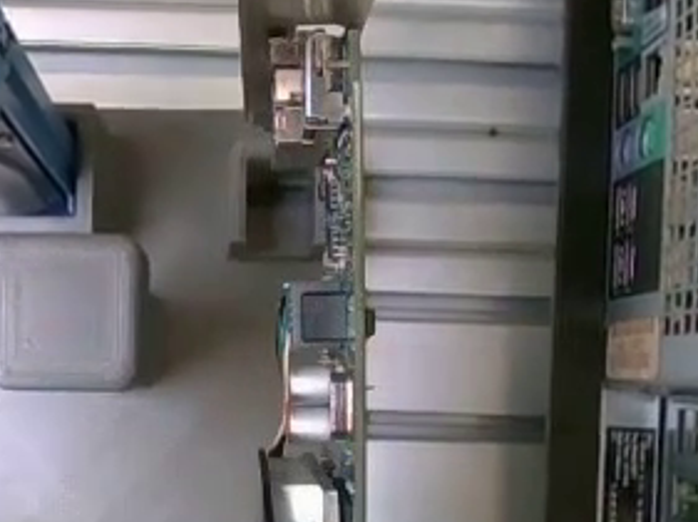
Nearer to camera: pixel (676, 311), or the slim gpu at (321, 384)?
slim gpu at (321, 384)
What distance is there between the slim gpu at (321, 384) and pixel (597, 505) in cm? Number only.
17.6
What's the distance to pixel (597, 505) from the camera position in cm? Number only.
30.4
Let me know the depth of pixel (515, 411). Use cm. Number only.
32.3
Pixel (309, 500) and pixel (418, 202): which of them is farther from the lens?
pixel (418, 202)
